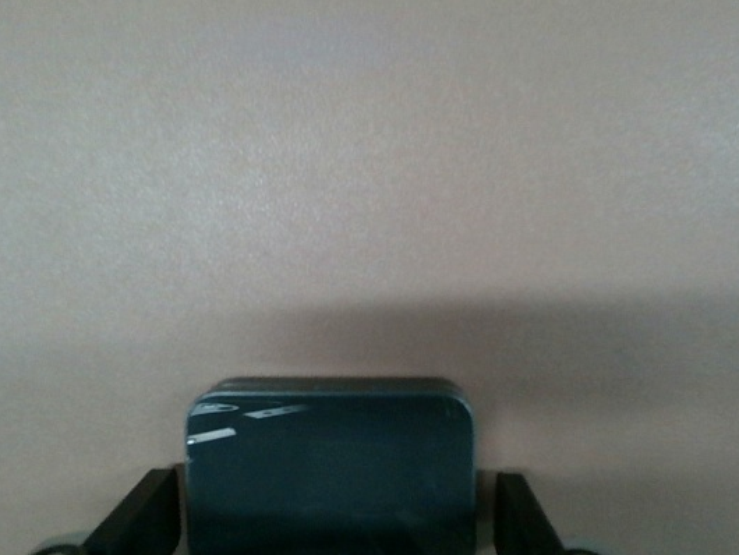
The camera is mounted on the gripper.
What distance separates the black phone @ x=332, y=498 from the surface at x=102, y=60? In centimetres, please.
13.2
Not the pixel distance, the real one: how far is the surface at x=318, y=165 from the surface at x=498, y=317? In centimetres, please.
6.4
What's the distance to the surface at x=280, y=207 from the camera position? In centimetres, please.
14.8
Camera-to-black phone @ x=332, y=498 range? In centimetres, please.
13.3
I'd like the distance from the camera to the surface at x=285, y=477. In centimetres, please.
13.3
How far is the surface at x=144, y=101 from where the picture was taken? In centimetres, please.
14.9
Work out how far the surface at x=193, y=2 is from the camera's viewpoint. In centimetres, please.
14.8
